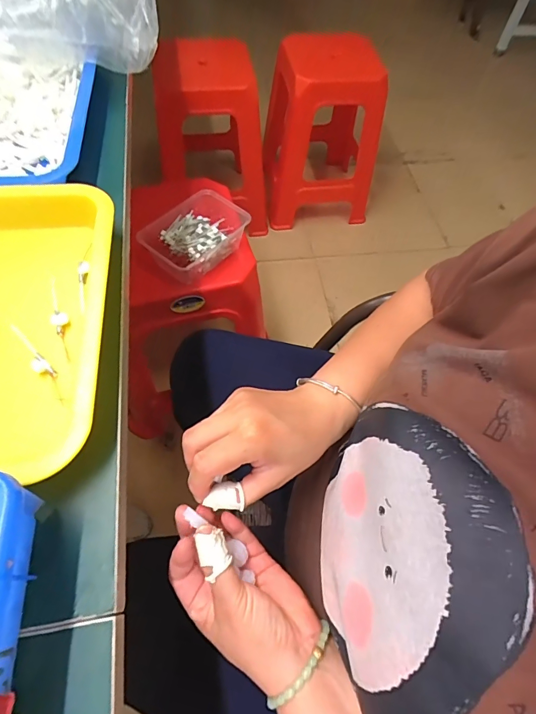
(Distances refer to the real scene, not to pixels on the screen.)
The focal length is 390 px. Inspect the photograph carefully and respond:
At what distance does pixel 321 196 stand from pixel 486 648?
1311mm

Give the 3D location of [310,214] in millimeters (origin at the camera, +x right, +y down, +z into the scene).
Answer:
(149, -504, 1386)

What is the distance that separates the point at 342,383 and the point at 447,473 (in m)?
0.125

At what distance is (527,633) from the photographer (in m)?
0.179

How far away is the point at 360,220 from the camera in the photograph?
1.407m

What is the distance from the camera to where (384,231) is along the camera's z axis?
1.407 m

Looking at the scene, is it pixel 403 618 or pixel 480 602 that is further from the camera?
pixel 403 618

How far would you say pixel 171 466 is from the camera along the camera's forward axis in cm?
96.6

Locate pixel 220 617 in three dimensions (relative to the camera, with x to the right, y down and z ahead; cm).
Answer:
(-3.4, 18.8, 28.2)

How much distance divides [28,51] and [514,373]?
572 millimetres

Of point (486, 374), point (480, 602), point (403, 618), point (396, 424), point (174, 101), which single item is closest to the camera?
point (480, 602)

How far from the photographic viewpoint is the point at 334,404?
33.0cm

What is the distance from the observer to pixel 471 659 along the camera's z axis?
0.184 m

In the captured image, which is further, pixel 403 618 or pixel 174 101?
pixel 174 101

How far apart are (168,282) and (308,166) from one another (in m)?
1.137

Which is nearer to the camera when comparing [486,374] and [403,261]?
[486,374]

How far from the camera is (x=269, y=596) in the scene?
0.975 feet

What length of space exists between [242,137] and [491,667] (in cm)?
125.1

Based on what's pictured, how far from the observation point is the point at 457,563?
209mm

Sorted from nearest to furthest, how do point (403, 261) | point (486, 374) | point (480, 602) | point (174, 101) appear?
point (480, 602), point (486, 374), point (174, 101), point (403, 261)

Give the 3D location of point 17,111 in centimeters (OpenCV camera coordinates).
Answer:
(-27.0, -26.5, 42.2)

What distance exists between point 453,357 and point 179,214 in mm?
564

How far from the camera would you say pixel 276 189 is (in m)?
1.300
